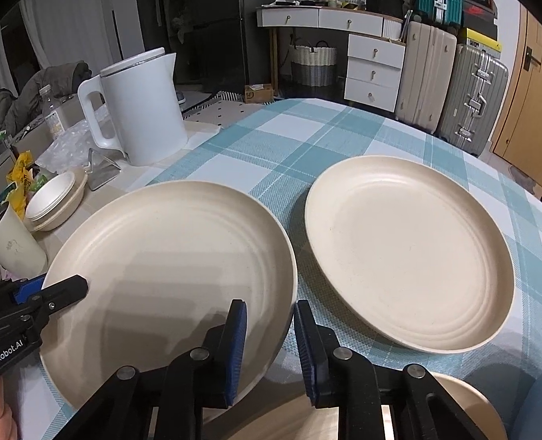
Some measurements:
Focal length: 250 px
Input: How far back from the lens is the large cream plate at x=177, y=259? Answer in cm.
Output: Roughly 17.2cm from the viewpoint.
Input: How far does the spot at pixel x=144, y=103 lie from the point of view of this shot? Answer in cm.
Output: That's 41.1cm.
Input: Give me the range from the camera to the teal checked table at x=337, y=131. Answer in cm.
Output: 35.1cm or so.
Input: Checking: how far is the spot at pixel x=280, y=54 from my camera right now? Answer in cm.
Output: It's about 179.2cm away.
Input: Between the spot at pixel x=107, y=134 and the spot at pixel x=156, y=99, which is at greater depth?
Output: It would be the spot at pixel x=107, y=134.
